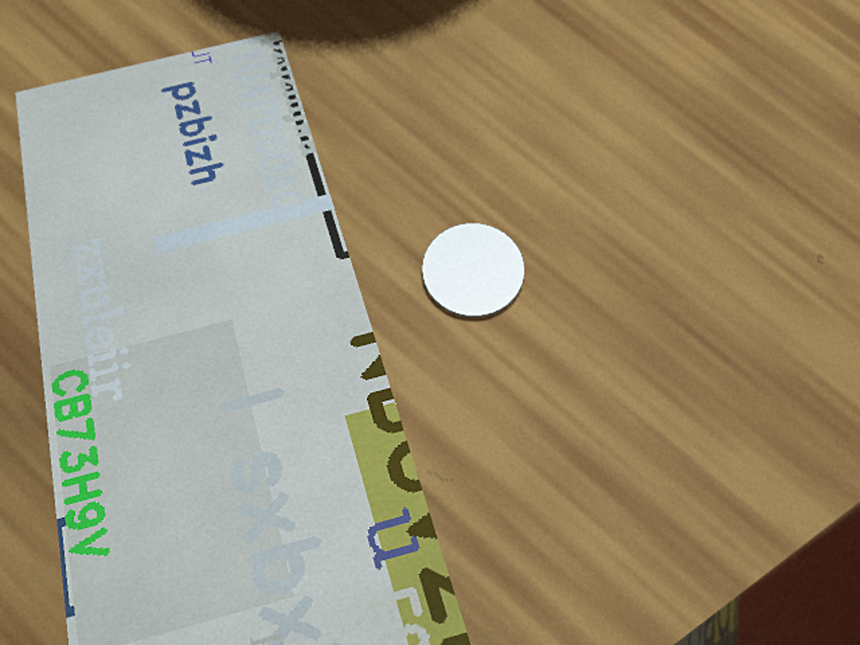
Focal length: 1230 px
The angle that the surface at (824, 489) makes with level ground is 0 deg.
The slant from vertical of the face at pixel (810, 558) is 0 deg.
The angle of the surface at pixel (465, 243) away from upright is 90 deg.
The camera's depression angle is 67 deg.
